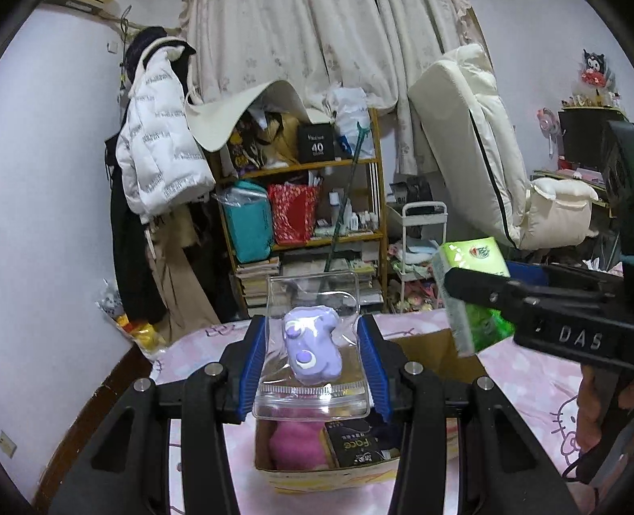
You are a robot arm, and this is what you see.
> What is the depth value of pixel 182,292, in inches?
38
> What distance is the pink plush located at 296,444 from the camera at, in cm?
19
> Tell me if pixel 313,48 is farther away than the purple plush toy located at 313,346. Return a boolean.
True
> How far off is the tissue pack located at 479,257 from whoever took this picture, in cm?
14
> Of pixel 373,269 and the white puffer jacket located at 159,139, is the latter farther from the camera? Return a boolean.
False
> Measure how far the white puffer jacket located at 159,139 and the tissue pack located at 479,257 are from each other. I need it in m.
0.85
